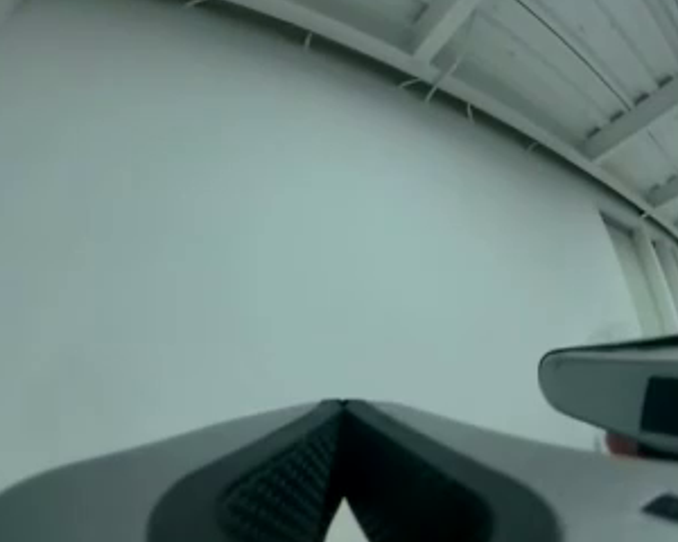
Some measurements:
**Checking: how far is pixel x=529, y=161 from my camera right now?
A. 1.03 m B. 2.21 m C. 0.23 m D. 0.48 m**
B

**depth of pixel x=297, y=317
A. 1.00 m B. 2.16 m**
A

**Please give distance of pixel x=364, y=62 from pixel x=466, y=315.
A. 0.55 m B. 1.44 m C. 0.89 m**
B

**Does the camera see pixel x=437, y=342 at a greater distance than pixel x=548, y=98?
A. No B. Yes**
A

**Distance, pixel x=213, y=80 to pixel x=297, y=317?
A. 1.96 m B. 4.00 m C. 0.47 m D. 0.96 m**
D

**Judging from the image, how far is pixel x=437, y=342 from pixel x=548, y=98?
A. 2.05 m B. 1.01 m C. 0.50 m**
A

